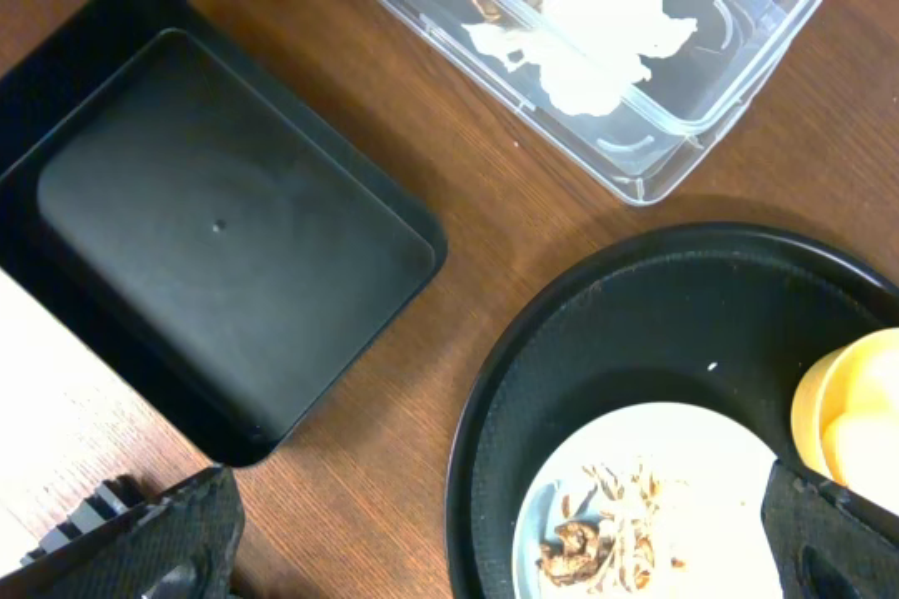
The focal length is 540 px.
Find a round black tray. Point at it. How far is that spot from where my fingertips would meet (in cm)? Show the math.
Where the fingertips would meet: pixel (502, 492), depth ≈ 9.5 cm
Round black tray: pixel (696, 315), depth ≈ 36.5 cm
Ahead = object depth − fingertip depth = 36.5 − 9.5 = 27.0 cm
Right of the fingertips ≈ 12.9 cm
Down from the fingertips ≈ -2.4 cm
Distance = √(ahead² + right² + down²) = √(27.0² + 12.9² + (-2.4)²) = 30.0 cm
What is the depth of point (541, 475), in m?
0.333
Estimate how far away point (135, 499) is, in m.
0.322
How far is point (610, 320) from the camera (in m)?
0.359
